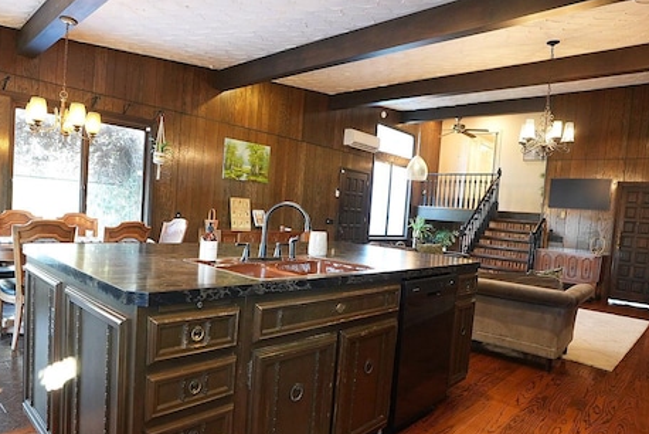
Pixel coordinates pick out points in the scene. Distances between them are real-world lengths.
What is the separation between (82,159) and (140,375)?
4.79m

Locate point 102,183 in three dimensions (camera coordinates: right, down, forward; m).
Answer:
(-2.90, -0.43, 5.42)

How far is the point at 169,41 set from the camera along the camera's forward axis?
5.05 metres

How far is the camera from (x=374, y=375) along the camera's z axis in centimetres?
223

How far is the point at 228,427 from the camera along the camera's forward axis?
60.6 inches

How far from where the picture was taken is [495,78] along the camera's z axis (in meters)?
6.14

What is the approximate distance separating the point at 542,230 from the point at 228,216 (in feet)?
19.6

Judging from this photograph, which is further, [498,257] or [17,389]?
[498,257]

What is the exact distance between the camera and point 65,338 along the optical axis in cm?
167

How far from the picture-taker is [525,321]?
12.7 feet

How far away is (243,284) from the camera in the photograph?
1.54 m

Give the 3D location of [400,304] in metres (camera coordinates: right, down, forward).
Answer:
(0.40, 0.48, 2.34)

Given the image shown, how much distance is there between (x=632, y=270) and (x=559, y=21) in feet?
17.5

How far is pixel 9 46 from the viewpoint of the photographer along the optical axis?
4574mm

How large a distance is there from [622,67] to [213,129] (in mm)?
5243

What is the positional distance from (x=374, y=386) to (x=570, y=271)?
23.0 feet

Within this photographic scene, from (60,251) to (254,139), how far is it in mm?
5070

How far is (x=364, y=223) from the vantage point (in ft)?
29.6

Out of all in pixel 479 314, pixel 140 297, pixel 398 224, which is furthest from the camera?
pixel 398 224

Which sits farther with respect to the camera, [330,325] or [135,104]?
[135,104]

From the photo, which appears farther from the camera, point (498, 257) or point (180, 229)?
point (498, 257)

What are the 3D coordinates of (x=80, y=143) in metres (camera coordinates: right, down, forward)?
(-3.07, -0.91, 5.20)

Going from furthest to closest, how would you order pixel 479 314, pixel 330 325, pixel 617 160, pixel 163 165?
pixel 617 160 > pixel 163 165 > pixel 479 314 > pixel 330 325
